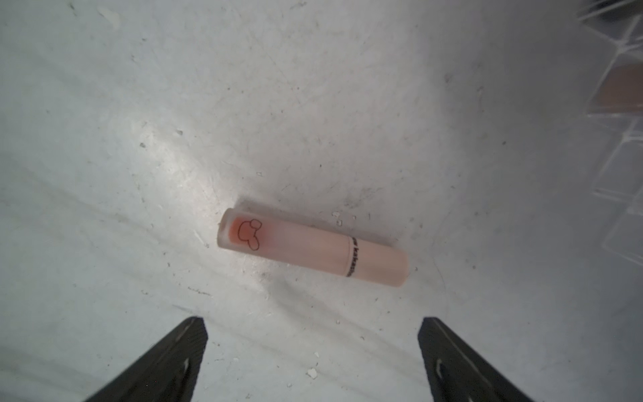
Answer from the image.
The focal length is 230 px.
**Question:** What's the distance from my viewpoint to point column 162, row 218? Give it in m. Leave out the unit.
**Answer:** 0.116

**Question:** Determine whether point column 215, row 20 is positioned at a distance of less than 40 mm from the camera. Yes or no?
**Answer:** No

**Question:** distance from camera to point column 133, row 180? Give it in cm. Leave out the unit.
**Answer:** 11.0

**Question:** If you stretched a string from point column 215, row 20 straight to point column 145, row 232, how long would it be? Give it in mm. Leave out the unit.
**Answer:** 100

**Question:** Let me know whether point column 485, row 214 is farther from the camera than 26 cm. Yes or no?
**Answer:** No

